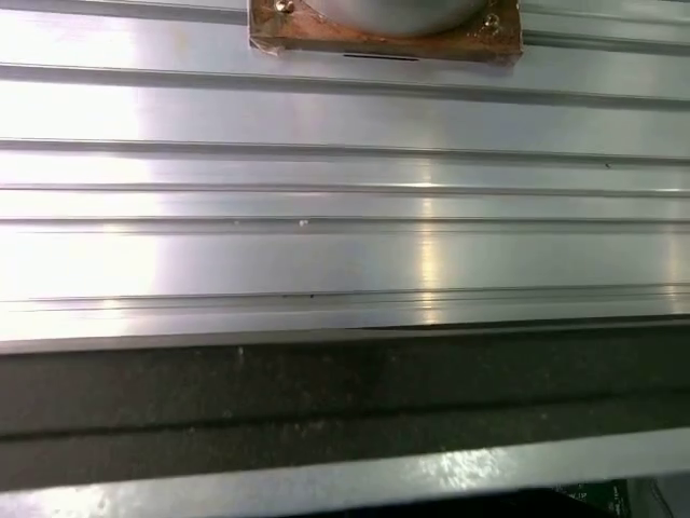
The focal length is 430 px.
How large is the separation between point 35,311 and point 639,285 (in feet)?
1.094

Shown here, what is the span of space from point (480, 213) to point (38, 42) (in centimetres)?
25.3

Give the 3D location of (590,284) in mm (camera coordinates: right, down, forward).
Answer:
(146, 11, 251)

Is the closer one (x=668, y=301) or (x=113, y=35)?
(x=113, y=35)

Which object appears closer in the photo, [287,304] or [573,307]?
[287,304]

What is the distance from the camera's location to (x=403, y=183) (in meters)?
0.240

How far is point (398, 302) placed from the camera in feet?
0.767

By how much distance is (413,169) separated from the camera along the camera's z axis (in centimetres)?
24.2

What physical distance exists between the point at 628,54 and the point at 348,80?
0.607ft

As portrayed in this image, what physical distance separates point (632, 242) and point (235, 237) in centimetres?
23.6

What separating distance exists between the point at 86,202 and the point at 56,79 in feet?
0.221

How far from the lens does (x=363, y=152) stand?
0.238 meters

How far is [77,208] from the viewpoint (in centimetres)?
21.2

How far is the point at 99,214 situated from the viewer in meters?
0.213

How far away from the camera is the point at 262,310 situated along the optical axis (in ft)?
0.732

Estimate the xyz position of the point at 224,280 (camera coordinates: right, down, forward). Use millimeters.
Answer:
(-61, 8, 220)

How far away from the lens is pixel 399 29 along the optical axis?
0.754 feet

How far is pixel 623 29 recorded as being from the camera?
0.886ft

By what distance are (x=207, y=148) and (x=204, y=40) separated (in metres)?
0.060

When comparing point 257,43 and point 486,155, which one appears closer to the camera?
point 257,43

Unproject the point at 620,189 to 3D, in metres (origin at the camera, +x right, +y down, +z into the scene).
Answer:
(0.171, -0.047, 0.262)
